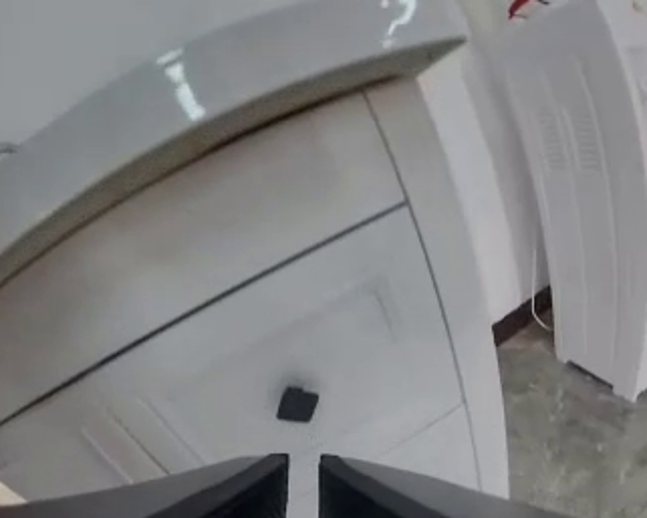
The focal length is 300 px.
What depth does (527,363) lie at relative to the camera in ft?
2.672

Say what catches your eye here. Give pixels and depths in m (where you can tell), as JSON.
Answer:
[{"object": "white water dispenser", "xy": [601, 182]}, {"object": "drawer", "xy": [381, 333], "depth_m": 0.259}, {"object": "small black knob", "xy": [295, 404], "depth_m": 0.228}]

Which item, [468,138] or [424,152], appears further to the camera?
[468,138]

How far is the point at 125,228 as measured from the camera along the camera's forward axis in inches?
7.34

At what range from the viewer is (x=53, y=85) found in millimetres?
212

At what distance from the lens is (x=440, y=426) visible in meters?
0.296

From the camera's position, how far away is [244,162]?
20.6 cm

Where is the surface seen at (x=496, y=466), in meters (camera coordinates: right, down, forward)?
(0.255, 0.286, 0.343)

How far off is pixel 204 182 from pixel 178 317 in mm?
98

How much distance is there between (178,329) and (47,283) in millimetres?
106

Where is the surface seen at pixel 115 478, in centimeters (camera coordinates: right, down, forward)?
(-19.1, 19.7, 19.7)

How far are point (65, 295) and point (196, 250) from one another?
0.104 m

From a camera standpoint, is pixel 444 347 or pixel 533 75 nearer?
pixel 444 347

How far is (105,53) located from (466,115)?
817mm

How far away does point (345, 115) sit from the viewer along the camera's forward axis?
0.221m

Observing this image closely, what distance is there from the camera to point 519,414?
26.21 inches

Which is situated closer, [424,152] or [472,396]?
[424,152]

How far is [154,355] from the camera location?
0.201m
